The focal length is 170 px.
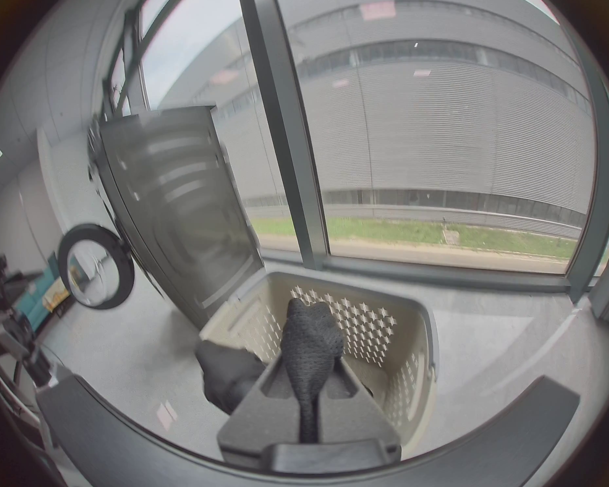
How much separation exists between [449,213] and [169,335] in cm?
143.4

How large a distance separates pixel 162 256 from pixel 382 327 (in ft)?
1.912

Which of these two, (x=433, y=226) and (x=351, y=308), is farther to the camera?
(x=433, y=226)

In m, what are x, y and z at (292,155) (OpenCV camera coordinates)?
(-0.043, -0.317, 0.567)

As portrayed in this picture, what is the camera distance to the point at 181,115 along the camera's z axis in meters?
0.357

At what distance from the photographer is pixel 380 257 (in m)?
0.789

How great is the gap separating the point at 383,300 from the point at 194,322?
1.850 ft

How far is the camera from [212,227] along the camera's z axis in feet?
1.714

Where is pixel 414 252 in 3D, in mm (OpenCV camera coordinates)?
(502, 43, 695)

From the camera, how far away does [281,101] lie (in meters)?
0.471

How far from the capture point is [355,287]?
1.061 ft

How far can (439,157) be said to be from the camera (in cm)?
45.5

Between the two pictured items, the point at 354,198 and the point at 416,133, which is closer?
the point at 416,133

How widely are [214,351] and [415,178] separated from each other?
0.772 m

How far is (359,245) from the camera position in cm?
81.7

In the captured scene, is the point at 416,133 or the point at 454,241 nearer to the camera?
the point at 416,133

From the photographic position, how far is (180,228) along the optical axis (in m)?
0.426

